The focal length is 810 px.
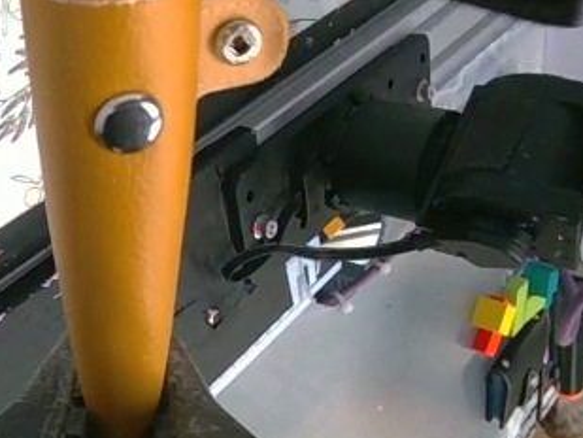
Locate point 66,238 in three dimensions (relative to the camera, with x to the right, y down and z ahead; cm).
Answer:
(-2.5, 0.2, 8.6)

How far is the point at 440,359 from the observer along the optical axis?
70.3 centimetres

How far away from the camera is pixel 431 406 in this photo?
2.334 ft

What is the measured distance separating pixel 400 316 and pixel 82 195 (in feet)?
1.808

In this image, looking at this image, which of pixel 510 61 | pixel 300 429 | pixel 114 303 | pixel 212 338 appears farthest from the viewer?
pixel 510 61

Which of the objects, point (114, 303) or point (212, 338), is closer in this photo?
point (114, 303)

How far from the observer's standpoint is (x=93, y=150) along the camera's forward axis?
7.7cm

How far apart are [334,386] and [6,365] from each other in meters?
0.285

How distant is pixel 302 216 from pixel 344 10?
4.68 inches

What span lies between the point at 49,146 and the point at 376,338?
0.531m

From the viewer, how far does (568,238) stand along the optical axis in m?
0.388

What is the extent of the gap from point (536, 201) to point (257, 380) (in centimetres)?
18.6

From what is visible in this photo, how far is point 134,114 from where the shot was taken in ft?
0.247

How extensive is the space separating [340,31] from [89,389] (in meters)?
0.398

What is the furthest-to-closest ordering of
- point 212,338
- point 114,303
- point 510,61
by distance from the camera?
1. point 510,61
2. point 212,338
3. point 114,303

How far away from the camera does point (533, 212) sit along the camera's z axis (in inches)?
15.21

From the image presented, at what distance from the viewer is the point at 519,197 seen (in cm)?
38.9

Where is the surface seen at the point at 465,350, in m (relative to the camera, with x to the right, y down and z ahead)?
(0.146, 0.115, 0.747)

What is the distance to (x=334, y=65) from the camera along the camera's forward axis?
1.555ft

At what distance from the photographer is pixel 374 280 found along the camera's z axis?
56.8 centimetres

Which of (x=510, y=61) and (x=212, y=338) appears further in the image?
(x=510, y=61)

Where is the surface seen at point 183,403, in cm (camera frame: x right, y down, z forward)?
(-1.4, 2.4, 10.4)

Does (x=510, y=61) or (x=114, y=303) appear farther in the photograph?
(x=510, y=61)
